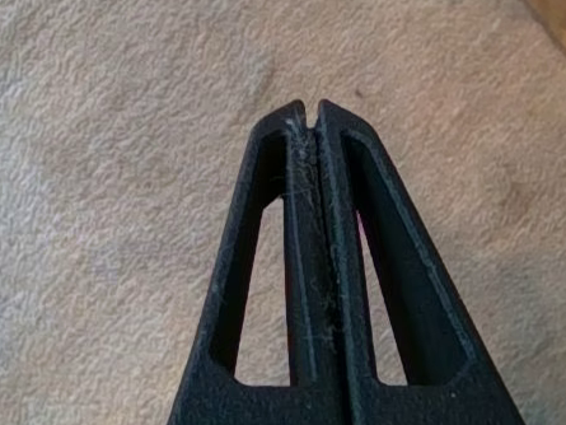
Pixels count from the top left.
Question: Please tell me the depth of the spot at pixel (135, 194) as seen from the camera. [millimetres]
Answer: Roughly 636 mm.

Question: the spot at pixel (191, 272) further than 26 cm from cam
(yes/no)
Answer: Yes.

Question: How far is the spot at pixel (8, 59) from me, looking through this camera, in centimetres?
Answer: Roughly 63 cm.

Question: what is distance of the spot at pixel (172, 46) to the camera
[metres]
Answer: Roughly 0.64 m.

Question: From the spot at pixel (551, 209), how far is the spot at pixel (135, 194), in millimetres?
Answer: Roughly 323 mm.

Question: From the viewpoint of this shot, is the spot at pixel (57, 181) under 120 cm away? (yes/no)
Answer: Yes.

